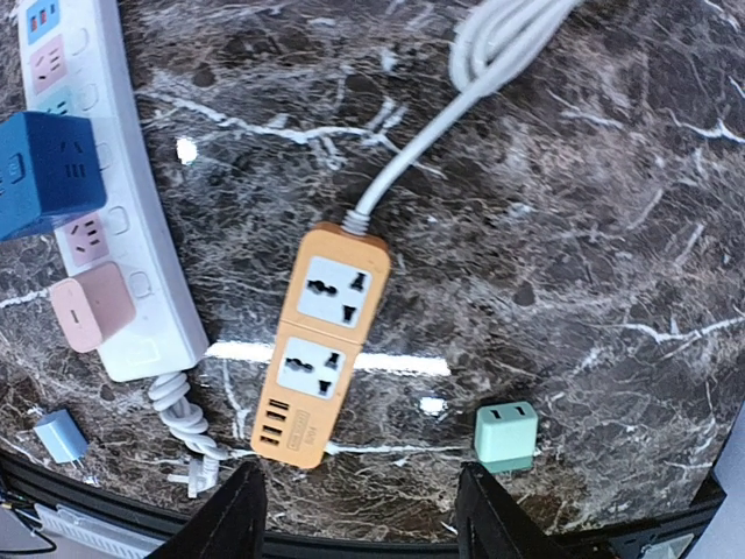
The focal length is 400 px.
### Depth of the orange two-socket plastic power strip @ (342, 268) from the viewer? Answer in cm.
21.3 cm

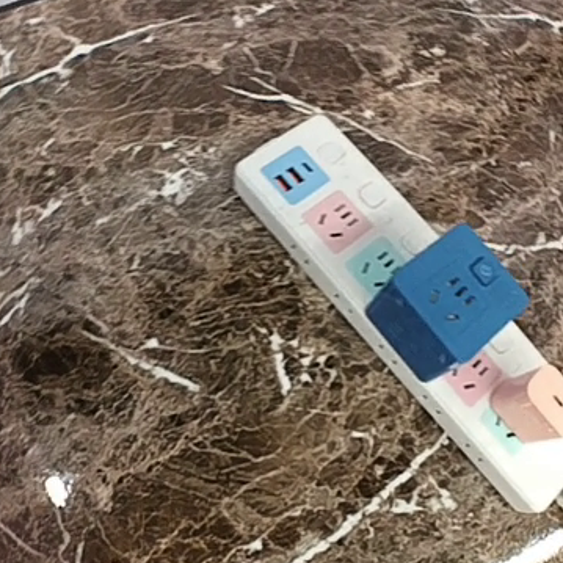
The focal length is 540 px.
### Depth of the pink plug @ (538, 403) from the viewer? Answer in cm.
28.5 cm

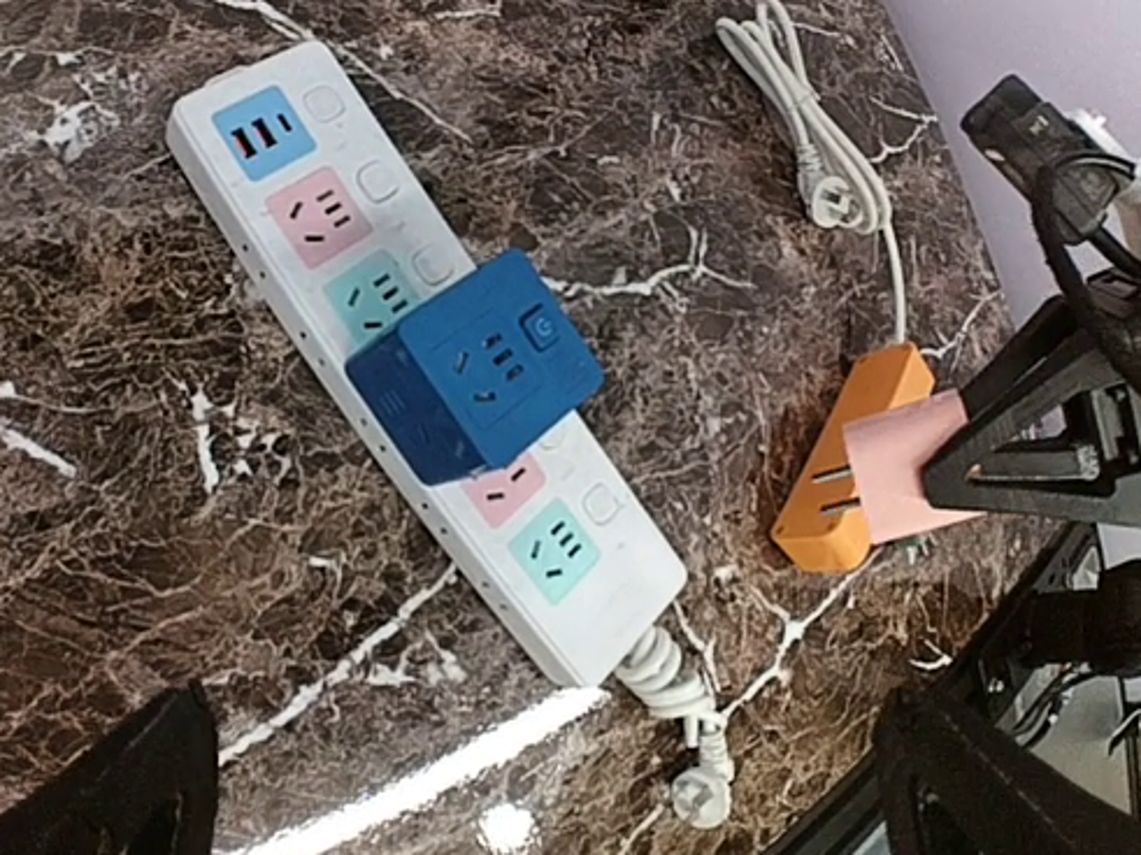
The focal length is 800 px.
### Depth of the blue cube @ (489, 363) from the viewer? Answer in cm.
26.3 cm

